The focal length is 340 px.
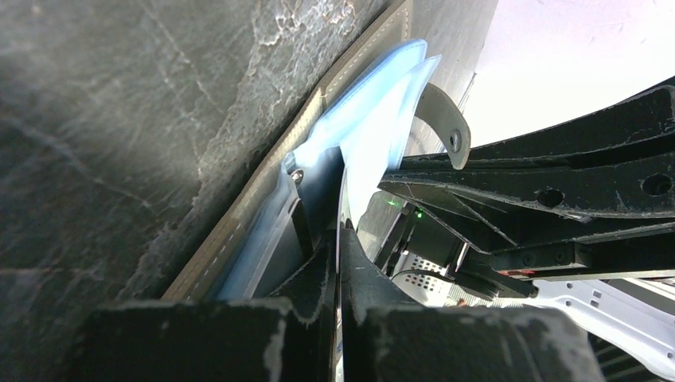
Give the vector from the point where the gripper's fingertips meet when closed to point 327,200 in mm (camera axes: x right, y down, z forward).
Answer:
(-4, -15, -22)

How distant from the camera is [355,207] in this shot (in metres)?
0.15

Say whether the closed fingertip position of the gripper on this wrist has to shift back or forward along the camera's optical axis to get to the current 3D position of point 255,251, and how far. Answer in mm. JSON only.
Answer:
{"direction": "back", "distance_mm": 57}

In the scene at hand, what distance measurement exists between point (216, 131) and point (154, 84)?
0.057ft

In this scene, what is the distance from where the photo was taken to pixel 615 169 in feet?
0.41

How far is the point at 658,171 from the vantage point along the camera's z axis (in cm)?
11.5

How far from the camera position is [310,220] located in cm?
11.9

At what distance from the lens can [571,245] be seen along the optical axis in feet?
0.51

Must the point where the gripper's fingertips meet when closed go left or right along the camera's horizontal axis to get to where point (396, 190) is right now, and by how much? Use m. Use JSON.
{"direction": "right", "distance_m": 0.030}

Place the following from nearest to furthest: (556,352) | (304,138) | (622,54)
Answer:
(556,352)
(304,138)
(622,54)

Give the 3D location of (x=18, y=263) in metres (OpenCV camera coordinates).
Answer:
(-0.042, 0.009, 0.044)

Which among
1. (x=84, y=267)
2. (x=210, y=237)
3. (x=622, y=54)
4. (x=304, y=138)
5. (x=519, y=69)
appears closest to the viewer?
(x=84, y=267)

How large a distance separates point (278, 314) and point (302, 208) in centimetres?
7.6

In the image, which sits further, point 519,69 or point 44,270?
point 519,69

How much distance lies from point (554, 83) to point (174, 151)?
59.7 centimetres

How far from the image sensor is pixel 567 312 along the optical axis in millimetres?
353

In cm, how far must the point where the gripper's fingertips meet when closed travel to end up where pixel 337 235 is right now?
2.4

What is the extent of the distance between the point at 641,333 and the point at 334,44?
0.43 m

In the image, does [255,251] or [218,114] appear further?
[255,251]

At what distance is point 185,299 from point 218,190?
26 mm

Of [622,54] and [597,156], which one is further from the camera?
[622,54]

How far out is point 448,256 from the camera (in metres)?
0.40

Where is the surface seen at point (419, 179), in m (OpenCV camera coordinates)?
(0.037, -0.006, 0.165)

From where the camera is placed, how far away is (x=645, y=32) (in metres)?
0.43

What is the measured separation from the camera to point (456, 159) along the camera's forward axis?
152 mm

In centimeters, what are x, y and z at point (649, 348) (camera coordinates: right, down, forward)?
(30.8, 15.7, 34.3)
